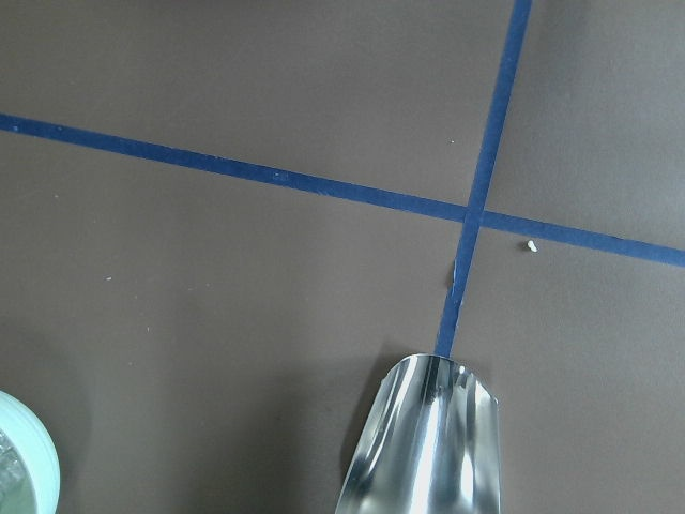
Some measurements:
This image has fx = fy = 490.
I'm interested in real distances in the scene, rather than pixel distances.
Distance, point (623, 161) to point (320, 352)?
8.6 inches
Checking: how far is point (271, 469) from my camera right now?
12.6 inches
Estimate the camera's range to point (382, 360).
12.2 inches
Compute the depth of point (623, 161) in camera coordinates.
11.7 inches
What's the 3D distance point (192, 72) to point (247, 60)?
1.4 inches
